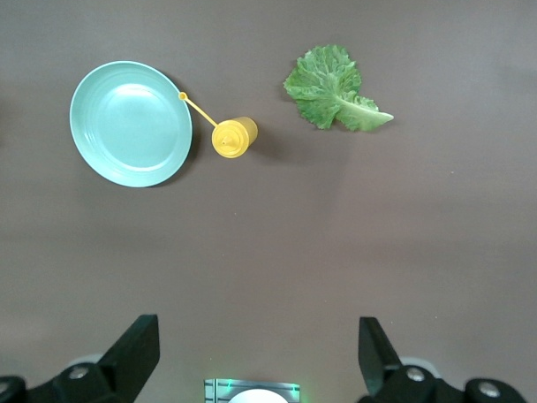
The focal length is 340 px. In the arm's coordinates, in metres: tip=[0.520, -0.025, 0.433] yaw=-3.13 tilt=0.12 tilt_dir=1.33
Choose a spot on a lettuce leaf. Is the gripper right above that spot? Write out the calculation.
Lettuce leaf: at (322, 84)
Spot straight below the gripper: (283, 176)
Error right in the image ≈ 0.064 m
Error up in the image ≈ 0.148 m
Image right, in the arm's axes = (cos(yaw), sin(yaw)) = (cos(-3.13), sin(-3.13)) = (-1.000, -0.012)
Image up, in the arm's axes = (-sin(yaw), cos(yaw)) = (0.012, -1.000)
Move = error right × image right + error up × image up = 0.064 × (-1.000, -0.012) + 0.148 × (0.012, -1.000) = (-0.062, -0.149) m
Target = tip + move = (0.520, -0.025) + (-0.062, -0.149) = (0.458, -0.174) m
Length of the move = √((-0.062)² + (-0.149)²) = 0.161 m
Lined up (within 0.02 m)? 0.161 ≥ 0.02, so no
